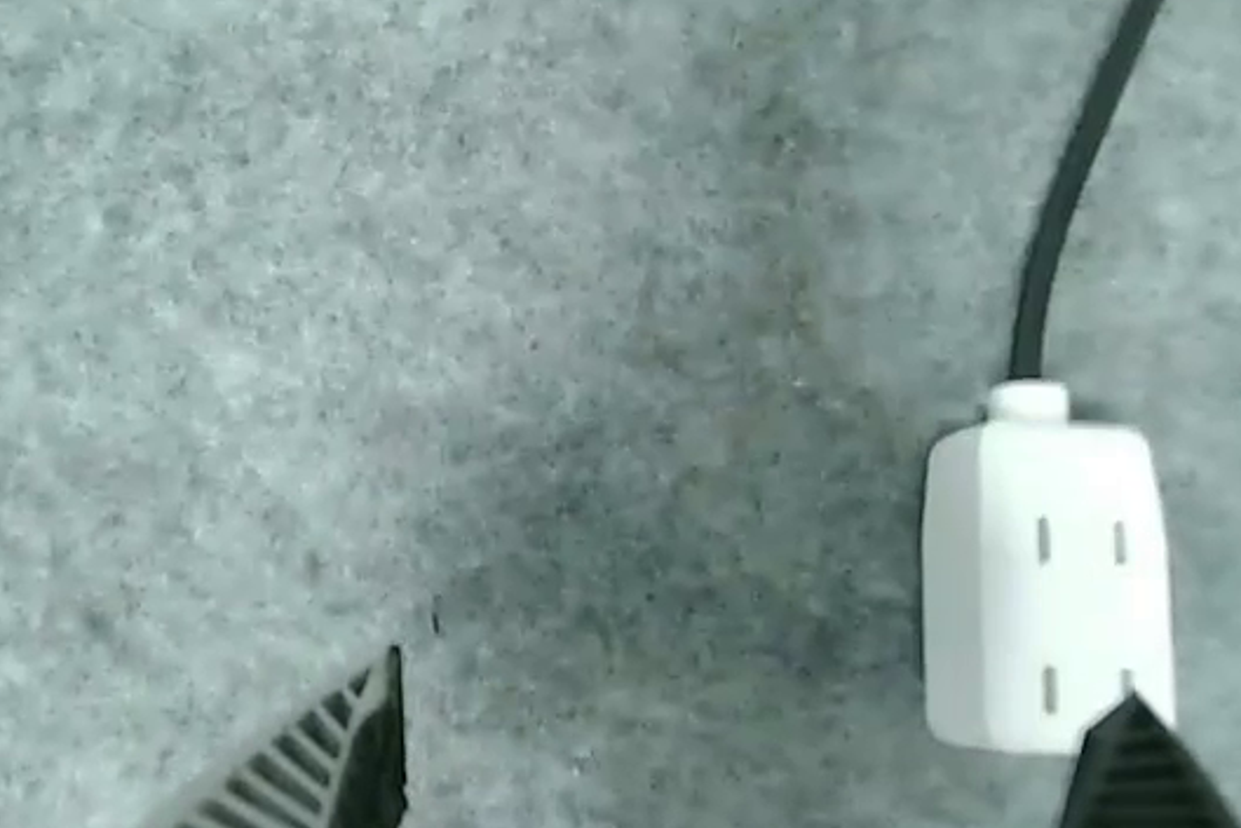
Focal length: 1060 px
How much length does the socket at (1045, 611) have? No need to be exact.
6 cm
